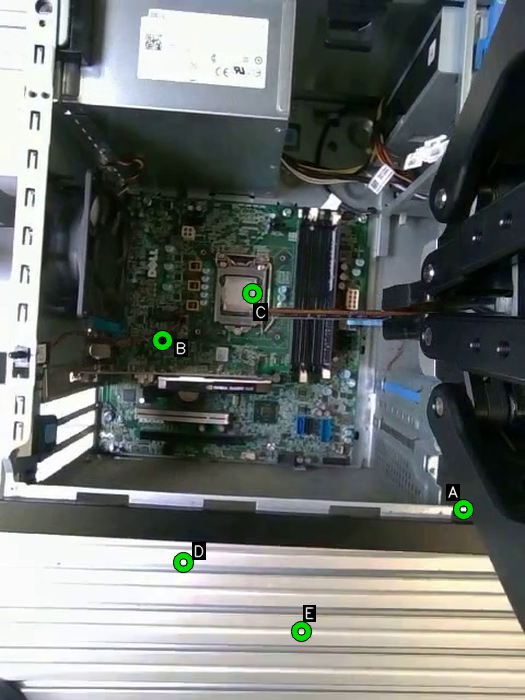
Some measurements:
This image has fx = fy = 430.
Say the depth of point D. approx. 42.5 centimeters
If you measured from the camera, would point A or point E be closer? point A
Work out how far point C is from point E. approx. 34.2 centimeters
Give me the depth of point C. approx. 40.4 centimeters
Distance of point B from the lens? approx. 40.6 centimeters
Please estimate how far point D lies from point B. approx. 22.1 centimeters
